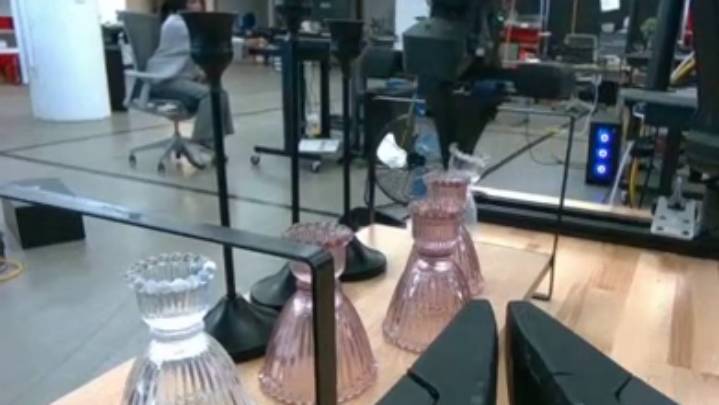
Camera-wise, the spot at (34, 313) or the spot at (528, 21), which is closer? Answer in a sentence.
The spot at (34, 313) and the spot at (528, 21) differ in depth, and the closer of them is the spot at (34, 313).
How far does the spot at (296, 372) lie from the point of view of this shot? (Unit: m) Answer in a sentence.
From the viewpoint of this photo, the spot at (296, 372) is 0.34 m away.
If I drew a straight line from the spot at (528, 21) to the spot at (296, 372), how long would it be? (Unit: m) Answer in a sentence.
The Euclidean distance from the spot at (528, 21) to the spot at (296, 372) measures 3.50 m.
